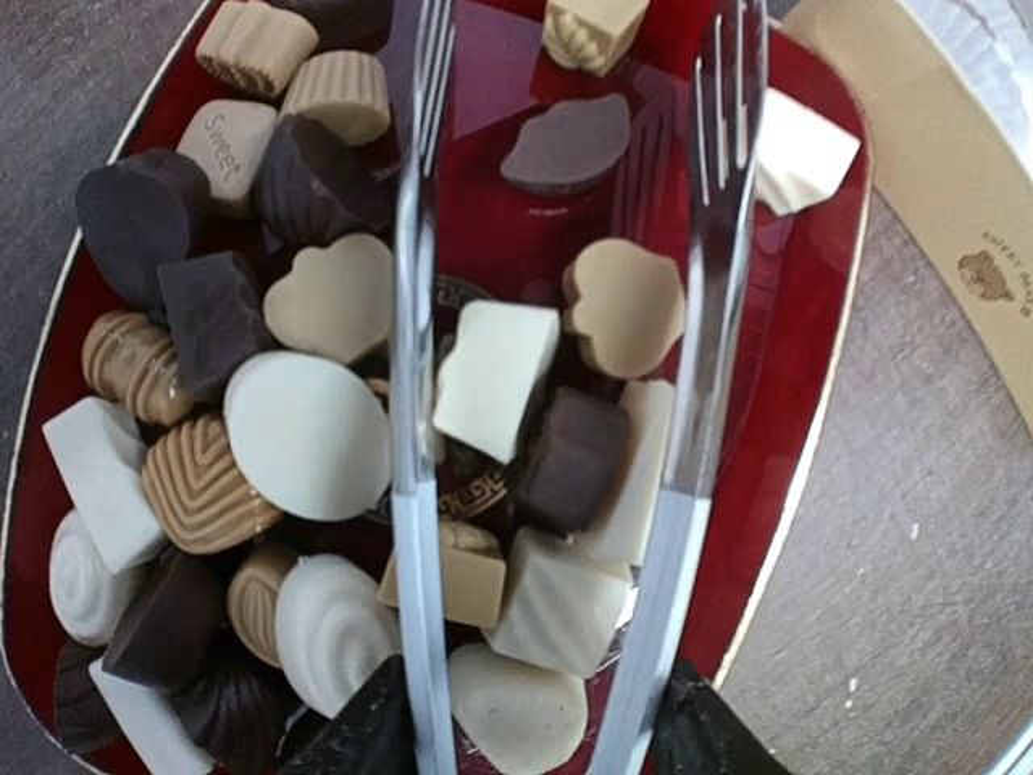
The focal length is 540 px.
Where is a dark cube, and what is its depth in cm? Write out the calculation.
Position in the image: (570, 460)
Opposite edges: (525, 448), (618, 484)
Apparent size = √((618 - 525)² + (484 - 448)²) = 100 px
True size ≈ 1.9 cm
Distance from the camera = focal length · true size / apparent size = 540 · 1.9 / 100 = 10.3 cm
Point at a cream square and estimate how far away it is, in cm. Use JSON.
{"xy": [493, 375], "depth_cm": 9.3}
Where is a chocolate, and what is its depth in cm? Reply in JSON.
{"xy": [307, 433], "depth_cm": 8.9}
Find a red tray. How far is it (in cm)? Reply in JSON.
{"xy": [809, 323], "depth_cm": 11.4}
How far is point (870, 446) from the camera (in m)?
0.131
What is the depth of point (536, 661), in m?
0.103
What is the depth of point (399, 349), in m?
0.084
